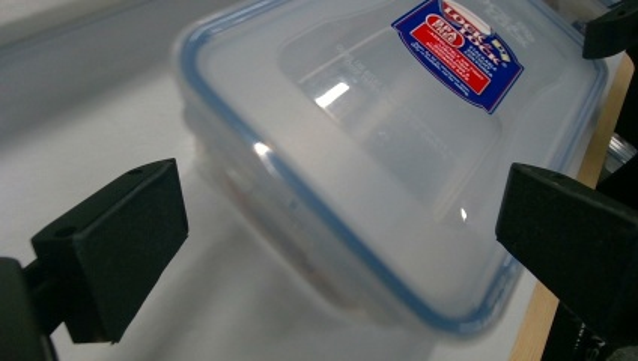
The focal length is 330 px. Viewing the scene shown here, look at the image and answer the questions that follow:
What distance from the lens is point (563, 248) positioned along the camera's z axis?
7.4 centimetres

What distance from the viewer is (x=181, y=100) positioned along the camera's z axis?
16.1cm

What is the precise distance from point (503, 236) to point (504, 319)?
106 mm

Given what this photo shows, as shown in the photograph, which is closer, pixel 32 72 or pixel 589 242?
pixel 589 242

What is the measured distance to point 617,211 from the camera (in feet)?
0.210

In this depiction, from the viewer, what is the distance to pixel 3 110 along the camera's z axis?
134 mm

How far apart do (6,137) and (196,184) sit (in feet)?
0.245

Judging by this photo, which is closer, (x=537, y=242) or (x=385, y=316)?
(x=537, y=242)

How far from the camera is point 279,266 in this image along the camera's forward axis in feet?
0.471

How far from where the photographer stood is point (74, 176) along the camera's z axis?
0.434 ft

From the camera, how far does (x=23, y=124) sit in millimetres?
134

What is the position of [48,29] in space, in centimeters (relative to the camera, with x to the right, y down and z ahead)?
(-12.5, -7.0, 15.0)

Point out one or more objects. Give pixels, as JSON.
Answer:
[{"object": "container", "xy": [361, 151]}]

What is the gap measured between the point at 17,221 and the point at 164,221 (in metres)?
0.084

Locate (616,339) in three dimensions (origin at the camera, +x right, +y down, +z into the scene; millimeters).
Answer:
(59, 32, 65)

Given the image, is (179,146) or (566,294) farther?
(179,146)

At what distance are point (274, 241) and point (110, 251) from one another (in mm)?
89

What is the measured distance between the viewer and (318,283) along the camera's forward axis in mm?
146
